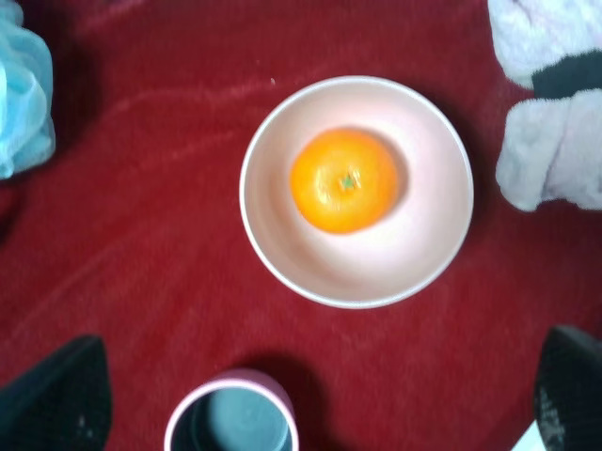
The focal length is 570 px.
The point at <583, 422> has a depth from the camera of 11 cm.
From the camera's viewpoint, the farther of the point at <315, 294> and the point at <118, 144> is the point at <118, 144>.
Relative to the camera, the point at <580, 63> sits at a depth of 37 cm.
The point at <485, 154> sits 43 cm from the camera.
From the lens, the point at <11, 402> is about 9 cm away.
